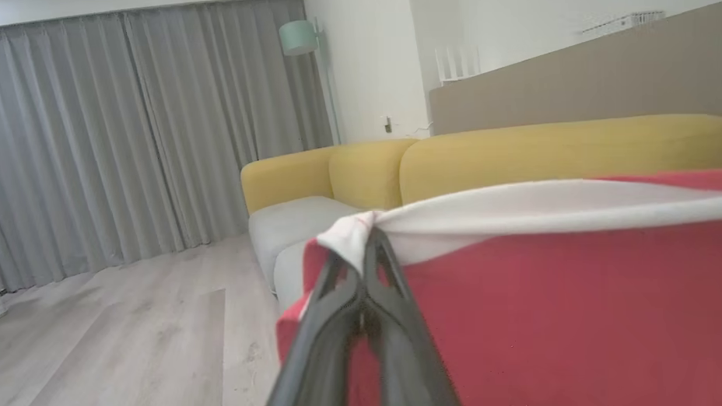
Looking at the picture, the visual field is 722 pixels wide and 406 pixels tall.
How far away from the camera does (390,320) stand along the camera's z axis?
7.4 centimetres

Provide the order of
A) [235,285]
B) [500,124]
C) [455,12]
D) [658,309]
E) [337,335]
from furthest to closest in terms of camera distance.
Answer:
[235,285], [455,12], [500,124], [658,309], [337,335]

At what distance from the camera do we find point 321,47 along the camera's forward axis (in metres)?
3.349

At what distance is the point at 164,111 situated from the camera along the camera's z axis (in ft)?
10.671

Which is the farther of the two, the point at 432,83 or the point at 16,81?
the point at 16,81

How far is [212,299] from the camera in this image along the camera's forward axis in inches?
81.48

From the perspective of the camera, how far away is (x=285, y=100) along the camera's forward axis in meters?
3.578

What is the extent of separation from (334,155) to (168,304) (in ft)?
4.571

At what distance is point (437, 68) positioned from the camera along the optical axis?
6.156ft

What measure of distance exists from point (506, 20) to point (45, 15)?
3.411m

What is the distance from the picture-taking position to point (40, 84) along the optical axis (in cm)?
294.0

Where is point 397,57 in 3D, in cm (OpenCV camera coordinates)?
(19.5, -79.0, 207.5)

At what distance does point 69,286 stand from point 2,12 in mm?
2178

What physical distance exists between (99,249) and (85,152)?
2.707 feet

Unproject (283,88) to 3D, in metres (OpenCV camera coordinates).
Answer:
(-0.725, -1.074, 3.556)

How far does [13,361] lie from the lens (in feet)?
5.675

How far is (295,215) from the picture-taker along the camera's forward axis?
2.109 m

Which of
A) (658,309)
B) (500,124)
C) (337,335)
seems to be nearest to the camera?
(337,335)

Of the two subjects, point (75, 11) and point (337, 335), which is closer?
point (337, 335)

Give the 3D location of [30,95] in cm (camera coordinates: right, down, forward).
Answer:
(-263.2, -86.1, 292.4)

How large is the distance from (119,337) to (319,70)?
8.906 feet

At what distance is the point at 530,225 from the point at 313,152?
280.3cm

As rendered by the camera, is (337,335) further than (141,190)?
No
